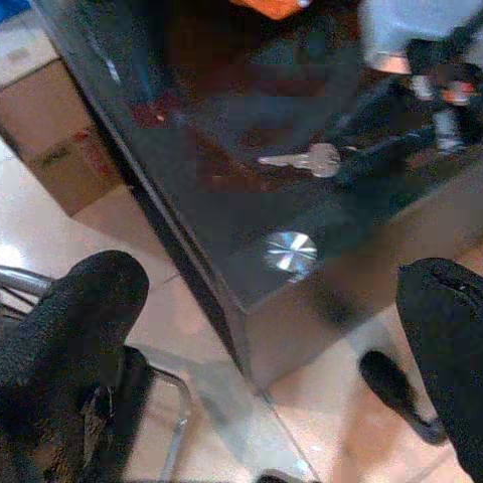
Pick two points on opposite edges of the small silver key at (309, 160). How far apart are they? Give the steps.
Actual size ≈ 6.1 cm
Edges: (258, 160), (339, 160)
Size in the image = 339 - 258 = 81 px
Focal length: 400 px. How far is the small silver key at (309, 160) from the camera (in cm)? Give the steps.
Depth = focal length * actual size / size in the image = 400 * 6.1 / 81 = 30.1 cm
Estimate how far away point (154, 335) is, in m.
0.794
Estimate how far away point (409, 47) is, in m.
0.153
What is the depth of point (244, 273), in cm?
27.0
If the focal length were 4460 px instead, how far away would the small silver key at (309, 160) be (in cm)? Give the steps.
Depth = focal length * actual size / size in the image = 4460 * 6.1 / 81 = 335.9 cm
